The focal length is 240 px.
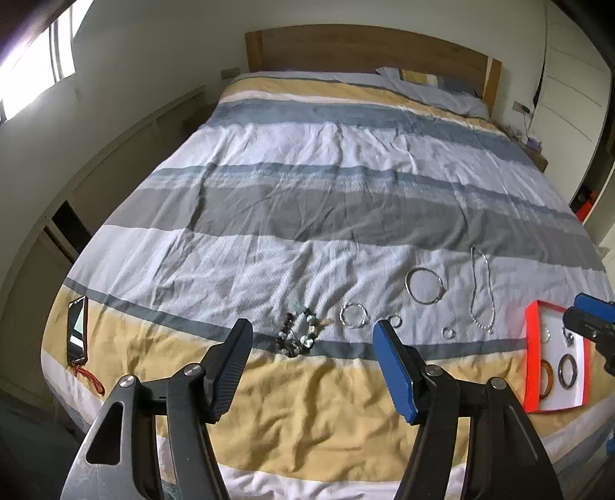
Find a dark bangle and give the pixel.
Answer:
(568,371)

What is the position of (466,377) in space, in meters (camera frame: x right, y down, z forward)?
(0.219, 0.164, 0.254)

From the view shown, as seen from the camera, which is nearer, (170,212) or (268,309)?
(268,309)

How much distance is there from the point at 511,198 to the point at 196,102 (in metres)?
2.083

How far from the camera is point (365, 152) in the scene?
619 mm

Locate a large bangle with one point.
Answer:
(425, 287)

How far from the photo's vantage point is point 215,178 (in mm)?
559

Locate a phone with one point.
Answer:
(77, 325)

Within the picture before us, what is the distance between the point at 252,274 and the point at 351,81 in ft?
4.214

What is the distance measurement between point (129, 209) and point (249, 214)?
0.389 metres

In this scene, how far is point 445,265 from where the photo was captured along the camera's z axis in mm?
378

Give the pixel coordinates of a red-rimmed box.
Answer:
(532,346)

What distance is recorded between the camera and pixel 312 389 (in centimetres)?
27.0

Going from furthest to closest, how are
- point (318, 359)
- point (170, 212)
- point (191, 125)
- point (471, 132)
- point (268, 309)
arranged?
1. point (191, 125)
2. point (471, 132)
3. point (170, 212)
4. point (268, 309)
5. point (318, 359)

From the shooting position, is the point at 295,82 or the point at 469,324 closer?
the point at 469,324

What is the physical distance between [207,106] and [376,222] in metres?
1.932

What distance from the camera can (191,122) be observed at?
1404 mm

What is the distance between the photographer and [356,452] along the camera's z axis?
214mm

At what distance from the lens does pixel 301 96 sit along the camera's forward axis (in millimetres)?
1008

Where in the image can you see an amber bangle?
[549, 376]

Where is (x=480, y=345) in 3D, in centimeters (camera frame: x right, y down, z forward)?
(26.2, 13.0, 28.5)

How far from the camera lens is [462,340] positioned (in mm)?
295

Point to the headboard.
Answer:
[368, 48]
